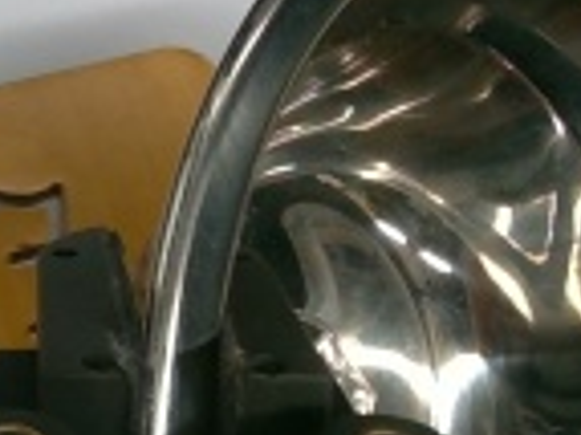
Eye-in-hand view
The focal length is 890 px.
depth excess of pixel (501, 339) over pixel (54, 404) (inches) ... 4.4
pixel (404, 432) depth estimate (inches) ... 3.0
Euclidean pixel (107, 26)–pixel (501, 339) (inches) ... 4.3
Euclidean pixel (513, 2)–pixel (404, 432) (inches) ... 4.1
